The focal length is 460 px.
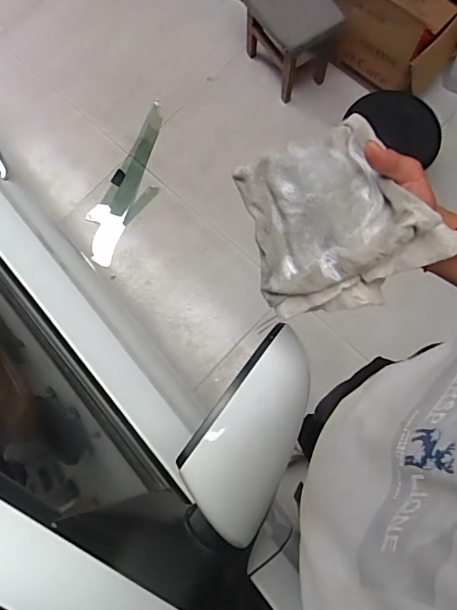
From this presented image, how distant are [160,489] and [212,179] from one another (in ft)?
4.069

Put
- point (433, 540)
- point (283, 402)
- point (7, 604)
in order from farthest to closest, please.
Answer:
1. point (283, 402)
2. point (7, 604)
3. point (433, 540)

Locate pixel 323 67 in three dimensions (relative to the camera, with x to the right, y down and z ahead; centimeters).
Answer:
(33.4, -84.0, 168.2)

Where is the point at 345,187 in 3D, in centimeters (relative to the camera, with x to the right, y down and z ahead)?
(11.0, -10.9, 44.3)

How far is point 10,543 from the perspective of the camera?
0.380 metres

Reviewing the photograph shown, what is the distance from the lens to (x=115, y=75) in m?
1.825

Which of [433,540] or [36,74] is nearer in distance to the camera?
[433,540]

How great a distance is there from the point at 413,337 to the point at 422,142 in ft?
2.177

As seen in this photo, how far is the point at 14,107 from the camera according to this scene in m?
1.777

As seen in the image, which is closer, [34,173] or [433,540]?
[433,540]

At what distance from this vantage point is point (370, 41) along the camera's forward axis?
5.117 ft

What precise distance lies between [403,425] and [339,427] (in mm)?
115

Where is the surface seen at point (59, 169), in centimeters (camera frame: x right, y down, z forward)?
(-64.7, -51.2, 176.3)

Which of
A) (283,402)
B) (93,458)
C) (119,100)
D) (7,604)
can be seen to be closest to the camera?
(7,604)

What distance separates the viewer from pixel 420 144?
1.607m

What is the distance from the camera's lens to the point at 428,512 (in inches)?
10.06

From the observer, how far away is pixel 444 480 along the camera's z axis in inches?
10.13

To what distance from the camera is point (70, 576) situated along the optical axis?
401mm

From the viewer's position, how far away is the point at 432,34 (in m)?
1.552

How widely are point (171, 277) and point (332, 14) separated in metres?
0.975

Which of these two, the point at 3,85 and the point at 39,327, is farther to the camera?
the point at 3,85

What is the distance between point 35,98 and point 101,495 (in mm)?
1598
